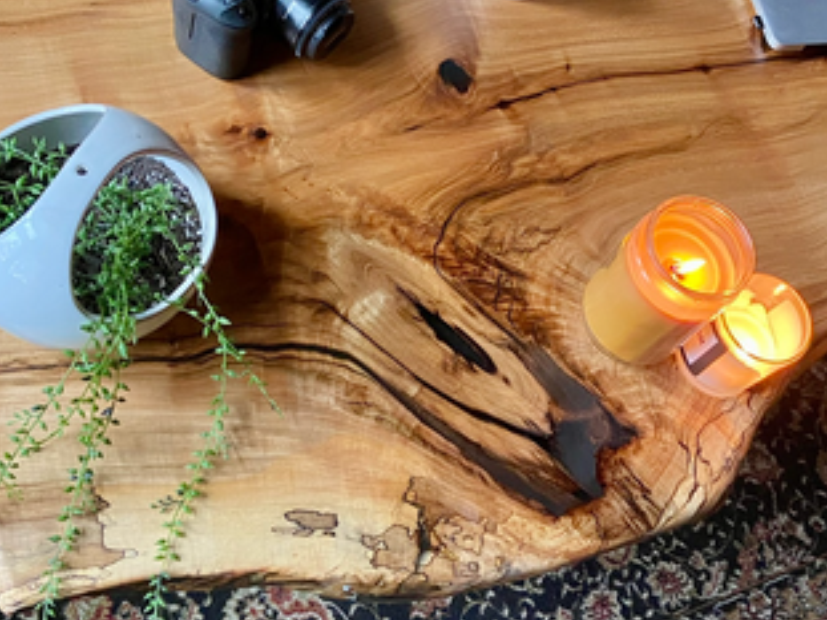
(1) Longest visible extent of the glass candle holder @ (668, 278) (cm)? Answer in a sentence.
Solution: Along its longest axis, the glass candle holder @ (668, 278) measures 14 cm.
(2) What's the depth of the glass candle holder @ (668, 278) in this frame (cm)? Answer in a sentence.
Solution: The picture puts the glass candle holder @ (668, 278) at a depth of 98 cm.
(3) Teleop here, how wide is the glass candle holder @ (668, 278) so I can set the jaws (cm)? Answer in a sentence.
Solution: Side to side, the width of the glass candle holder @ (668, 278) is about 9 cm.
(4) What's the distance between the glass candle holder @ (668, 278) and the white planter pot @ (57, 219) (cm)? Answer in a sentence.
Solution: The white planter pot @ (57, 219) lies at a distance from the glass candle holder @ (668, 278) of about 43 cm.
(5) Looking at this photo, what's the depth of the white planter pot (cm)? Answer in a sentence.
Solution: The white planter pot has a depth from the camera of 86 cm.
